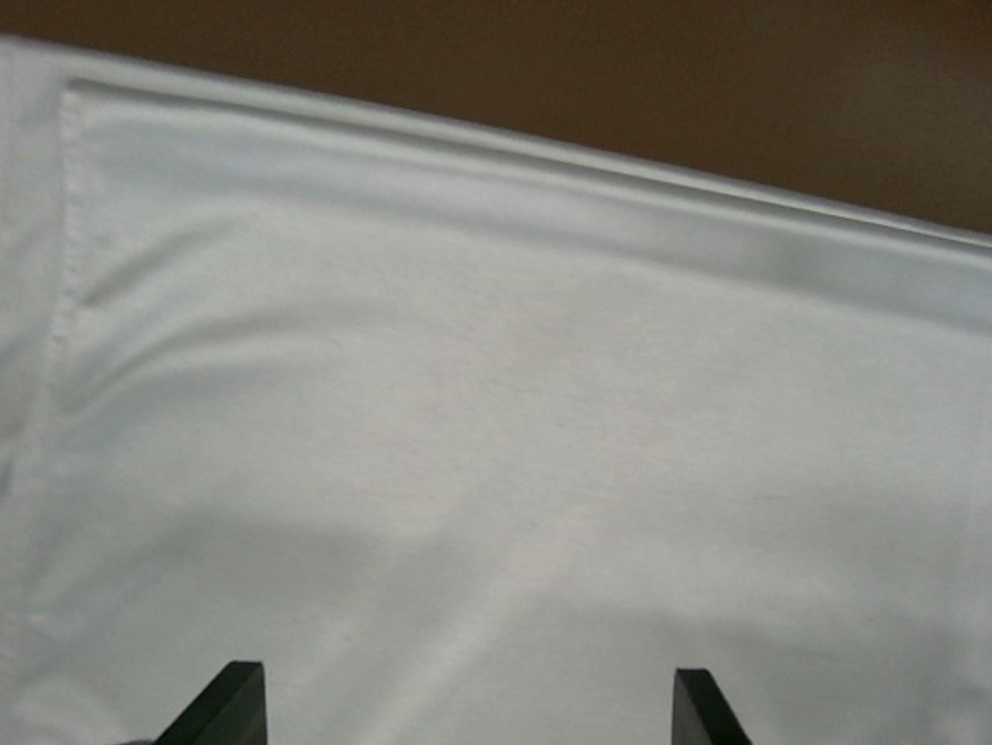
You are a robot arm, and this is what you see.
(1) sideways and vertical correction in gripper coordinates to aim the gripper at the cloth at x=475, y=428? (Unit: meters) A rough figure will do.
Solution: Left by 0.01 meters and up by 0.05 meters.
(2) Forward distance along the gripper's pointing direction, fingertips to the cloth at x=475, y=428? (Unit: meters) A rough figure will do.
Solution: 0.16 meters.
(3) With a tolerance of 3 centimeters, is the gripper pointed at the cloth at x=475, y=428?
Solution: Nope.
